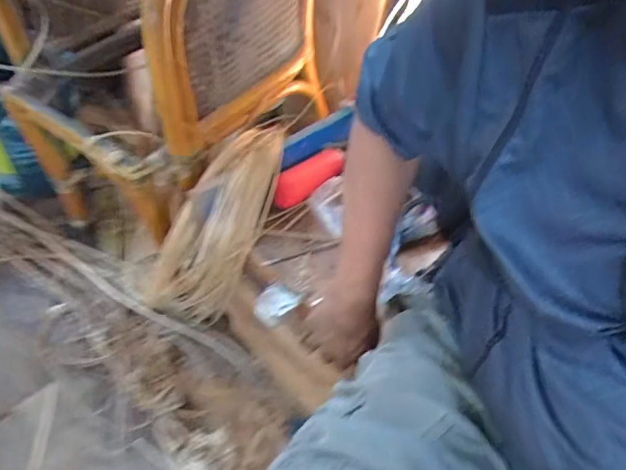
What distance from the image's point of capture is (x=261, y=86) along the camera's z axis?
2.501ft

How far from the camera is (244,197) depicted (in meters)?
0.68

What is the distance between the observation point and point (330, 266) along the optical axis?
0.66 meters

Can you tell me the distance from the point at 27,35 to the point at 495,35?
3.054ft

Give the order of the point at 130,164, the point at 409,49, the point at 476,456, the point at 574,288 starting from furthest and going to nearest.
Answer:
1. the point at 130,164
2. the point at 476,456
3. the point at 409,49
4. the point at 574,288

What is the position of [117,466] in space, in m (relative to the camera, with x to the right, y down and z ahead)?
(-0.318, 0.376, 0.719)

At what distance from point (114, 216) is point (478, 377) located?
960 mm

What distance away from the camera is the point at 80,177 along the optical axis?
99.9 centimetres

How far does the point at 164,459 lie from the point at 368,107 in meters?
0.66

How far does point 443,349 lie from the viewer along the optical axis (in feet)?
1.33

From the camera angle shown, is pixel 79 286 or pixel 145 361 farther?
pixel 79 286

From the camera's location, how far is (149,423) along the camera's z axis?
0.75 m

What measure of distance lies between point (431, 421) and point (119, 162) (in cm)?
53.4

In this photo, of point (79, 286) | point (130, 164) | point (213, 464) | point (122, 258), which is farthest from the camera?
point (122, 258)

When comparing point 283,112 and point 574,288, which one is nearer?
point 574,288

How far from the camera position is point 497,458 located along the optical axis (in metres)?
0.37

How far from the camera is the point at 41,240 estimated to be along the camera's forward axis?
3.347 feet

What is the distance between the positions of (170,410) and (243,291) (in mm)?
253

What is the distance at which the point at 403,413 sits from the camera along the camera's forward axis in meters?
0.37

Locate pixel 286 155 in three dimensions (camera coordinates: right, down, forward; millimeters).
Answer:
(-43, -130, 728)

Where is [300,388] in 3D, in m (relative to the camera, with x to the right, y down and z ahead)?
(-0.020, 0.246, 0.709)

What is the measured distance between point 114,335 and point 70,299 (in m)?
0.15
